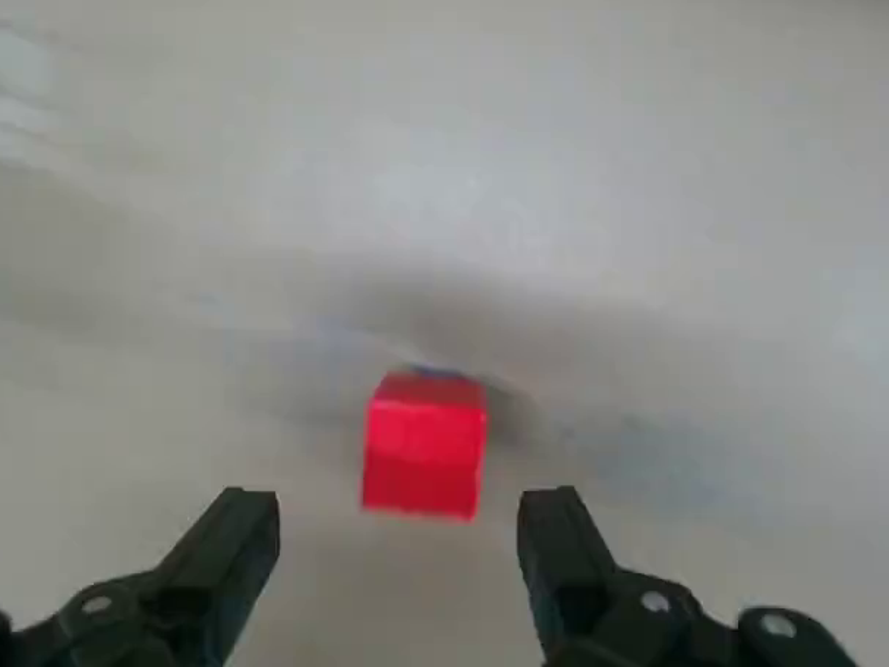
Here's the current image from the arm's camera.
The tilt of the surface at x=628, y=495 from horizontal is 0°.
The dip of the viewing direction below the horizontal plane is 82°.
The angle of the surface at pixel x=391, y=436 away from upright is 89°.
